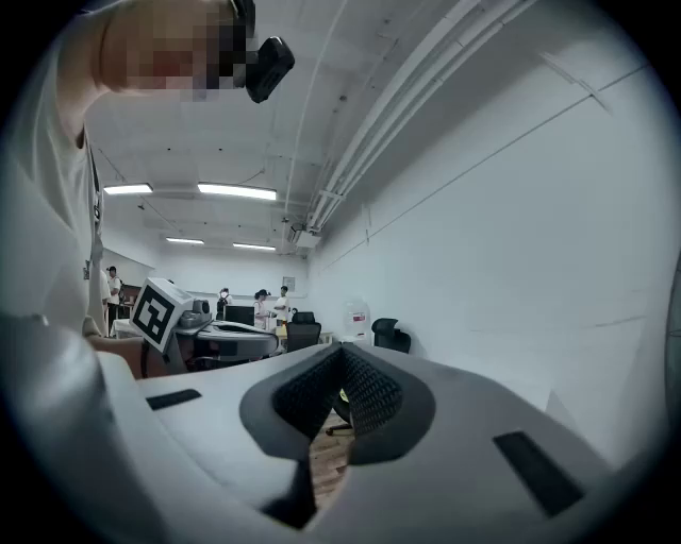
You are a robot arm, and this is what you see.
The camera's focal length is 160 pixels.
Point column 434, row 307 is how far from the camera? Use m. 1.157 m
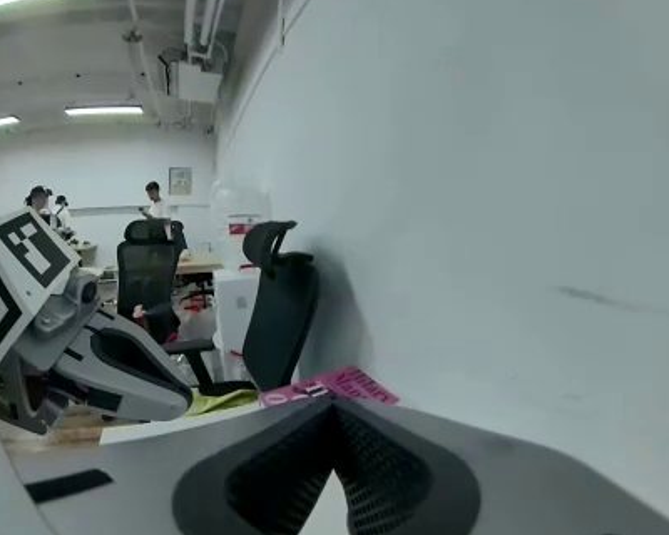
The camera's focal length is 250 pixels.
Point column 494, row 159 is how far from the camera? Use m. 0.331 m
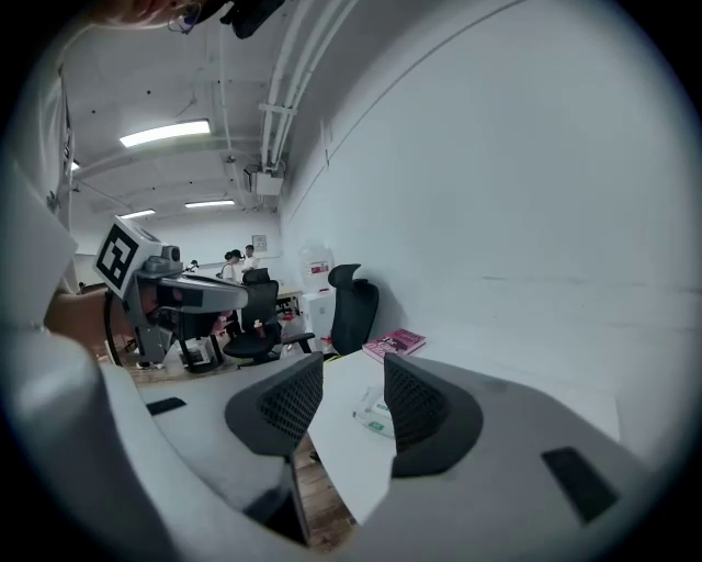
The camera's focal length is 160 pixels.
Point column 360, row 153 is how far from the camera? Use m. 1.000 m
